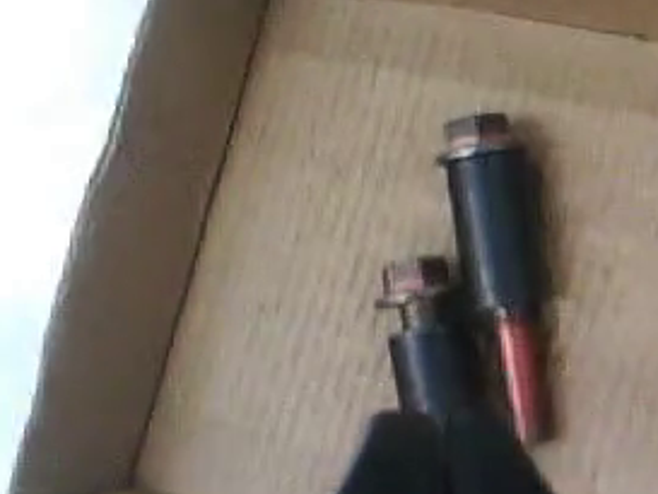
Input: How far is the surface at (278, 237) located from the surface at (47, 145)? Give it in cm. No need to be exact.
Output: 8
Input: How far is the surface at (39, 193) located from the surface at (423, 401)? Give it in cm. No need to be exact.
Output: 13
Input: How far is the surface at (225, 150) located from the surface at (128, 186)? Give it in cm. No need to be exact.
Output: 3
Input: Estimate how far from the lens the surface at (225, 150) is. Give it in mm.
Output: 300
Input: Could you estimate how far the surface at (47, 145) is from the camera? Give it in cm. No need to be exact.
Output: 33
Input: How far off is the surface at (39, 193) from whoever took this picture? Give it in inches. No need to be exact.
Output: 13
